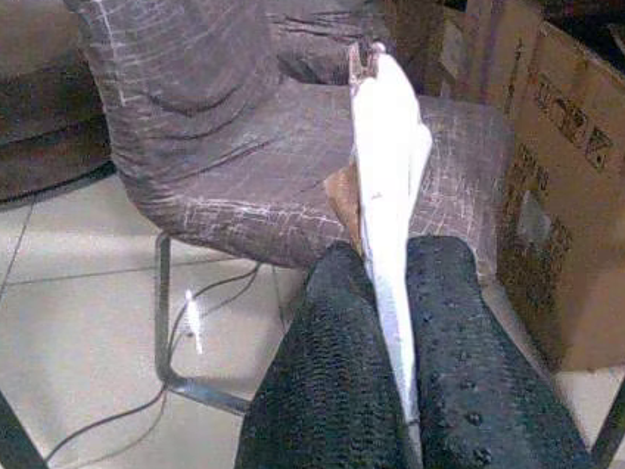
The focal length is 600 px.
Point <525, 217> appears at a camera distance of 112.0 cm.
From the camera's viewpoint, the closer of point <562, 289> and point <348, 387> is point <348, 387>.
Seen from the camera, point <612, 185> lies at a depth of 83.9 cm.
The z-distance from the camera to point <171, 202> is 78.7 cm.
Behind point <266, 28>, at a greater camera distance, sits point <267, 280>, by 27.6 cm.
